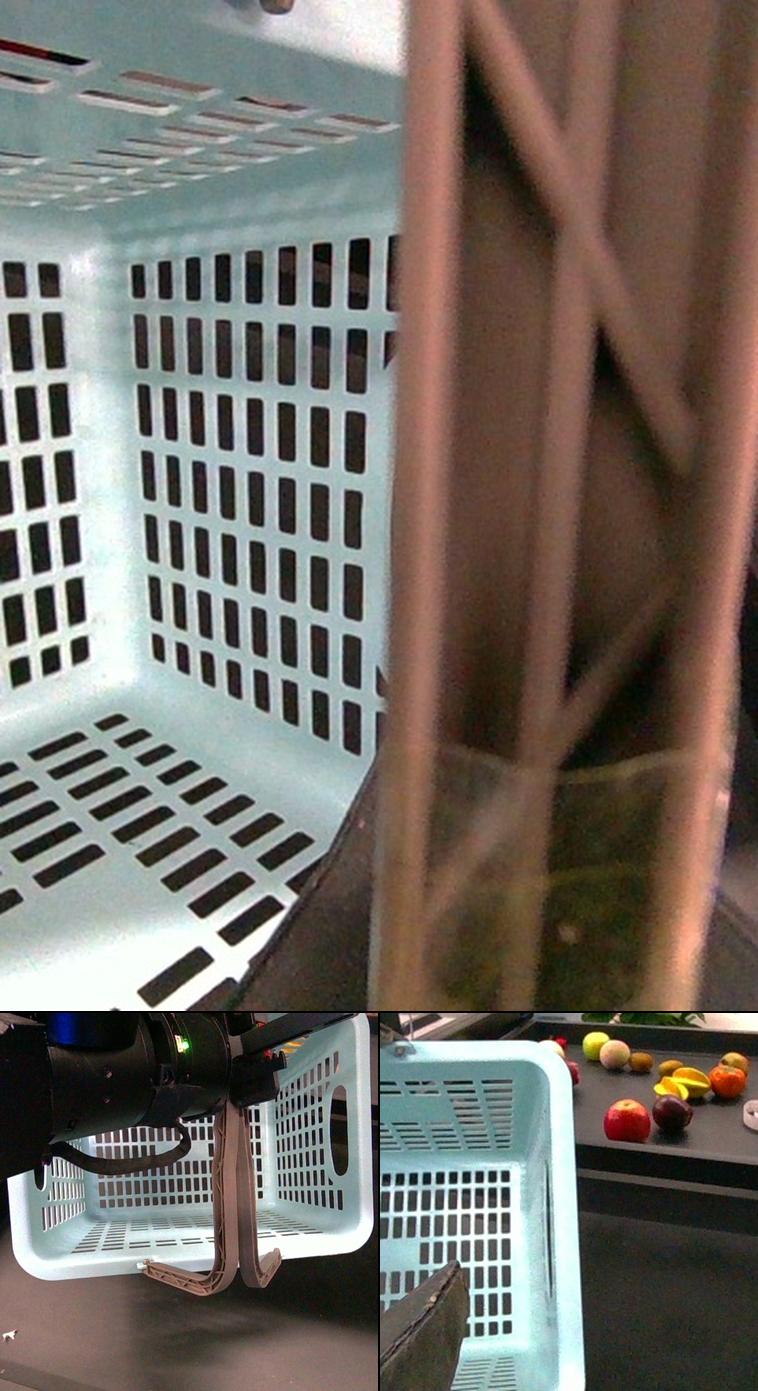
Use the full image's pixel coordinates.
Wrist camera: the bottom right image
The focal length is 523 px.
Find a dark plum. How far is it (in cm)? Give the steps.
Position in the image: (673, 1111)
Opposite edges: (657, 1099), (686, 1127)
Size in the image = sqrt((686 - 657)^2 + (1127 - 1099)^2) = 40 px
Real size ≈ 8.6 cm
Depth = focal length * real size / size in the image = 523 * 8.6 / 40 = 112.4 cm
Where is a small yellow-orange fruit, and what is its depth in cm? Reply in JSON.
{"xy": [736, 1063], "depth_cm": 128.9}
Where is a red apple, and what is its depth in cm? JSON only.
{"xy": [627, 1119], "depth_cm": 103.6}
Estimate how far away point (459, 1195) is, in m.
0.53
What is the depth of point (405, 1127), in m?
0.46
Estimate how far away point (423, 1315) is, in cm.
8.4
